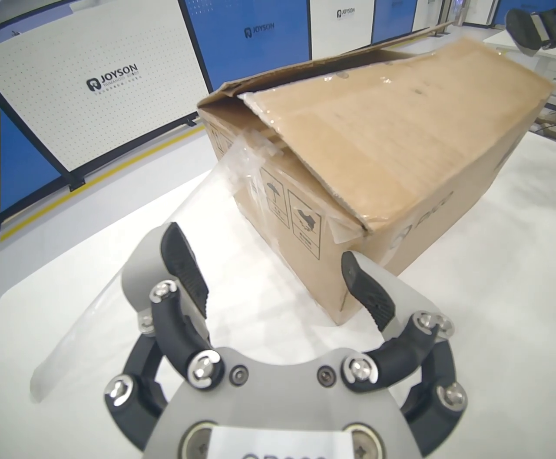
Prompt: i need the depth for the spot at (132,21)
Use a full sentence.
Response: Relative to the camera, the spot at (132,21) sits at a depth of 1411mm.

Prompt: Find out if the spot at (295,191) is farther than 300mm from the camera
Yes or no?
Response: no

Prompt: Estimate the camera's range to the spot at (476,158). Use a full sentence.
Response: The z-distance from the camera to the spot at (476,158) is 126mm.

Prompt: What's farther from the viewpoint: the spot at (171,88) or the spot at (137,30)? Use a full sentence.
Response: Of the spot at (171,88) and the spot at (137,30), the more distant from the viewpoint is the spot at (171,88).

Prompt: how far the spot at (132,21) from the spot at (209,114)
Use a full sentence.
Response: The vector from the spot at (132,21) to the spot at (209,114) has a length of 2176mm.

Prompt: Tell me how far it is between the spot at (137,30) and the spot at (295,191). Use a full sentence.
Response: The distance of the spot at (137,30) from the spot at (295,191) is about 2311mm.

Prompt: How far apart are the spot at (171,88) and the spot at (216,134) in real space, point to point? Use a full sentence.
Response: The distance separating the spot at (171,88) and the spot at (216,134) is roughly 2247mm.

